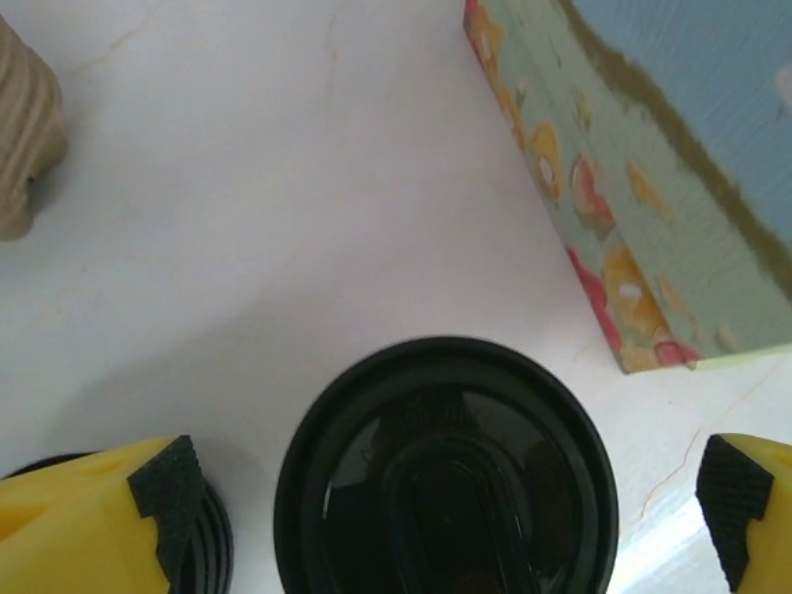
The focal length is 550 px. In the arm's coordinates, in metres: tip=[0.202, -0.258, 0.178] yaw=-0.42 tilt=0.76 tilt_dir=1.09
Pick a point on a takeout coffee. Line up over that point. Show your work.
Takeout coffee: pixel (448, 461)
Spot straight below the gripper: (435, 454)
Offset right in the image ≈ 0.004 m
Offset up in the image ≈ -0.002 m
Image right, in the arm's axes = (cos(yaw), sin(yaw)) = (cos(-0.42), sin(-0.42)) = (0.913, -0.408)
Image up, in the arm's axes = (-sin(yaw), cos(yaw)) = (0.408, 0.913)
Move = offset right * image right + offset up * image up = 0.004 * (0.913, -0.408) + (-0.002) * (0.408, 0.913) = (0.003, -0.003) m
New position = tip + move = (0.202, -0.258) + (0.003, -0.003) = (0.205, -0.261) m
Distance to move = sqrt(0.003^2 + (-0.003)^2) = 0.004 m
Lined up before the move (within 0.02 m)? 0.004 < 0.02, so yes
